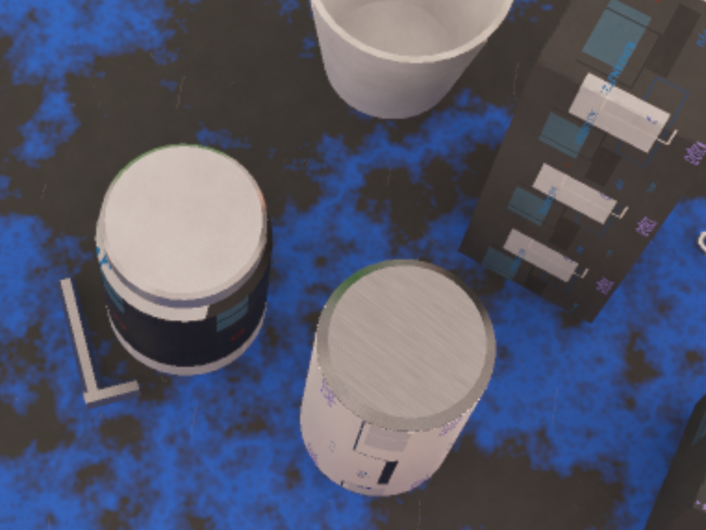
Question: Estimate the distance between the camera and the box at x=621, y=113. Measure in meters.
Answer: Looks like 0.574 m.

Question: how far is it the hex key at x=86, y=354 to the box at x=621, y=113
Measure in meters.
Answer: About 0.267 m, straight-line.

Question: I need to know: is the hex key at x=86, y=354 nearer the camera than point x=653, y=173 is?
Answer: No.

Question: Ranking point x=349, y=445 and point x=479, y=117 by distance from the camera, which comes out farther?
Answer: Point x=479, y=117, by depth.

